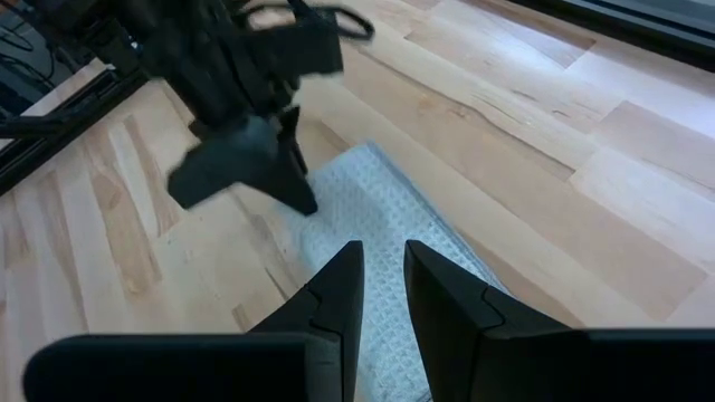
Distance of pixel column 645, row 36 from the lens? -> 29.8 cm.
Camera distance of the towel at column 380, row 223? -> 29.9 cm.
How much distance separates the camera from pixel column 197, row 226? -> 36.6 cm.
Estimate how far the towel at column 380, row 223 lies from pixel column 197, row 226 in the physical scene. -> 19.2 cm.
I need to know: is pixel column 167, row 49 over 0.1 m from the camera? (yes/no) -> Yes.
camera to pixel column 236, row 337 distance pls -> 3.6 cm.
